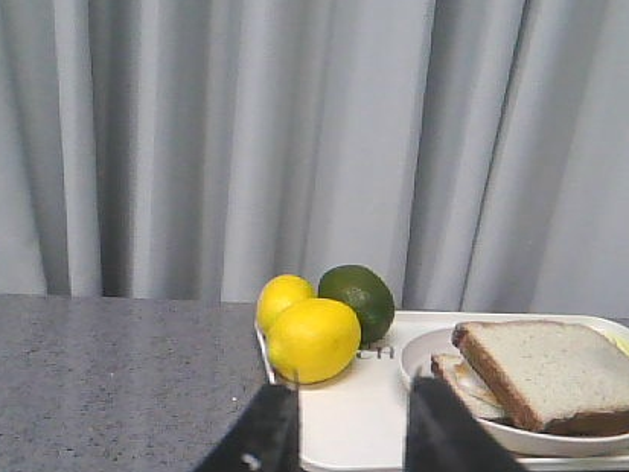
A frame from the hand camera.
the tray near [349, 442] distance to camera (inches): 20.1
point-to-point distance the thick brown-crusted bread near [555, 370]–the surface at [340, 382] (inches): 6.6
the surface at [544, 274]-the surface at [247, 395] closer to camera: surface at [247, 395]
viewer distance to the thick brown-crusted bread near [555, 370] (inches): 21.1
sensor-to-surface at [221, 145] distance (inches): 28.7
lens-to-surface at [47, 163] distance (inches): 27.8
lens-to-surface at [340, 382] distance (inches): 23.4
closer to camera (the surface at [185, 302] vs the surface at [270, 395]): surface at [270, 395]
